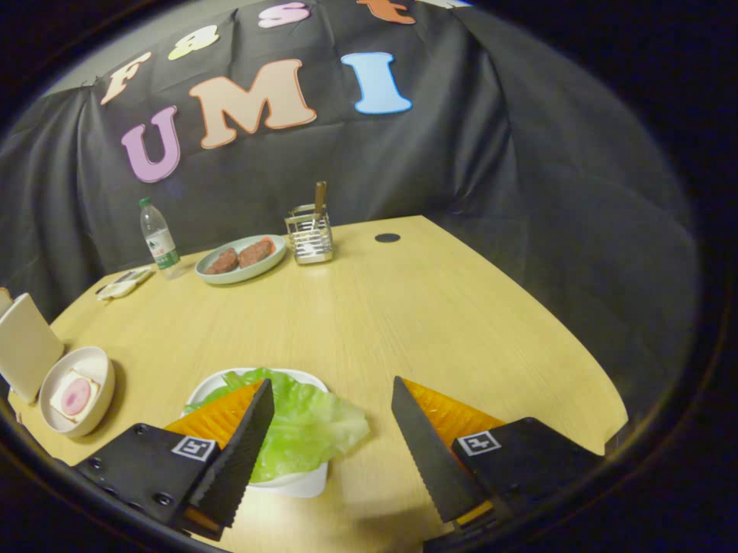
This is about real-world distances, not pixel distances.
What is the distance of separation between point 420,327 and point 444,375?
0.086 meters

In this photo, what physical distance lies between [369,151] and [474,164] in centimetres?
33.1

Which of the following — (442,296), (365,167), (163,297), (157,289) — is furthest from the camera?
(365,167)

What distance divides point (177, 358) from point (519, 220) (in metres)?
0.949

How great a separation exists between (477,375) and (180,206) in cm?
99.1

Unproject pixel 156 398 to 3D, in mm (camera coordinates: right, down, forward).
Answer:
(-250, 168, 185)

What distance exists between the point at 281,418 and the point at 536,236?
84.3 cm

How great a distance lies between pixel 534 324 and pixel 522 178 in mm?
628

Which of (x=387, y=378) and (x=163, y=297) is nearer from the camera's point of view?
(x=387, y=378)

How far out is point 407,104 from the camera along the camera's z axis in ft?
1.942

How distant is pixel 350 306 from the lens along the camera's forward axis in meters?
0.359

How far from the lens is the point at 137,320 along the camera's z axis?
1.106 feet

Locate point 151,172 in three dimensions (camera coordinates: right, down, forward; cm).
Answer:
(-77.6, -46.5, 58.8)

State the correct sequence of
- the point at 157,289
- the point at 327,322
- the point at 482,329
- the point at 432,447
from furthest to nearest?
the point at 157,289
the point at 327,322
the point at 482,329
the point at 432,447

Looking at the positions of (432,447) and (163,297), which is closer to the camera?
(432,447)

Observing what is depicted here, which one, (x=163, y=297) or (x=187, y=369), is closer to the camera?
(x=187, y=369)

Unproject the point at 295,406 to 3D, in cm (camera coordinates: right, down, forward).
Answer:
(-6.0, 12.9, 18.4)

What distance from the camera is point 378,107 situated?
0.598 m

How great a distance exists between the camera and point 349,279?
0.432m

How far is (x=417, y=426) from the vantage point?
0.322 feet

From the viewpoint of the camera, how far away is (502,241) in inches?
30.12

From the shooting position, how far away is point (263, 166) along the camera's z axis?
66.6 cm

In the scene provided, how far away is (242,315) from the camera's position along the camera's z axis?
1.164 ft
